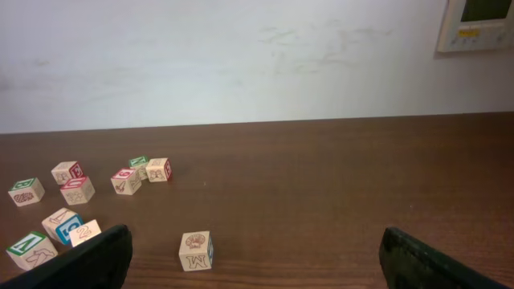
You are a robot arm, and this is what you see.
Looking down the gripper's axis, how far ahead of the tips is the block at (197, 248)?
Approximately 0.133 m
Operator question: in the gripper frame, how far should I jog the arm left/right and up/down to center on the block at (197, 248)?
0.062 m to the left, then 0.145 m down
